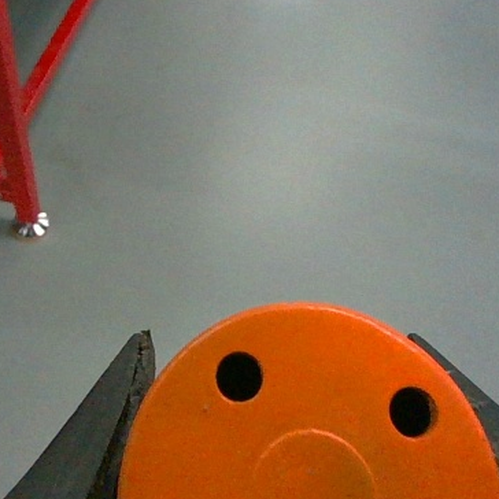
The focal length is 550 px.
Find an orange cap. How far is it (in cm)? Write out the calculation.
Location: (313, 429)
Endpoints: (137, 411), (473, 411)
Apparent size = 473 - 137 = 336 px
Actual size: about 4.0 cm
Depth = focal length * actual size / apparent size = 550 * 4.0 / 336 = 6.5 cm
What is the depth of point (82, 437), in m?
0.069
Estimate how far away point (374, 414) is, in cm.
6.5
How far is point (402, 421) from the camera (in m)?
0.067
